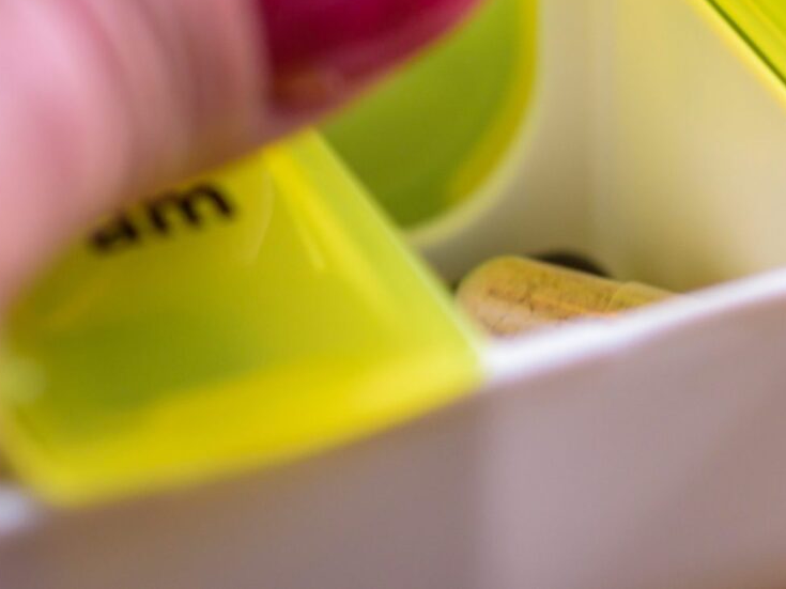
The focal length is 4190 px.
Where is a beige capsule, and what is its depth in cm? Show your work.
Location: (543, 294)
Edge pixels: (458, 296), (668, 294)
Size in the image = √((668 - 458)² + (296 - 294)²) = 210 px
True size ≈ 1.2 cm
Depth = focal length · true size / size in the image = 4190 · 1.2 / 210 = 23.9 cm
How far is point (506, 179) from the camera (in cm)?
24.2
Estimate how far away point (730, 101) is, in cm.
23.0
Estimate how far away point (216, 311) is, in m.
0.210
